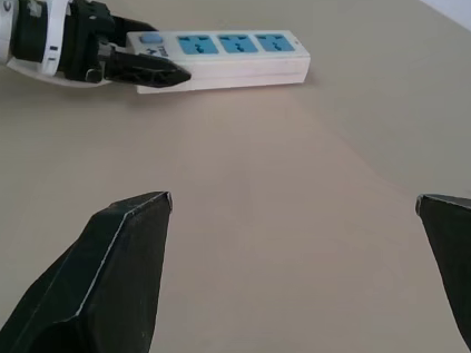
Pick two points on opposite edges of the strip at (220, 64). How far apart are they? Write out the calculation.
Physical size ≈ 5.9 cm
Endpoints: (219, 31), (222, 88)
Size in pixels = √((222 − 219)² + (88 − 31)²) = 57 px
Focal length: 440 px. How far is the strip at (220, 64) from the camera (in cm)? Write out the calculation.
Depth = focal length × physical size / size in pixels = 440 × 5.9 / 57 = 45.5 cm
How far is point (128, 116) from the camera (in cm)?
38.0
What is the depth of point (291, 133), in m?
0.424
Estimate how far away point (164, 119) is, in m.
0.391
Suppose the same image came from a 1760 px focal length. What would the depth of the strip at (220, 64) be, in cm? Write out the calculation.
Depth = focal length × physical size / size in pixels = 1760 × 5.9 / 57 = 182.2 cm
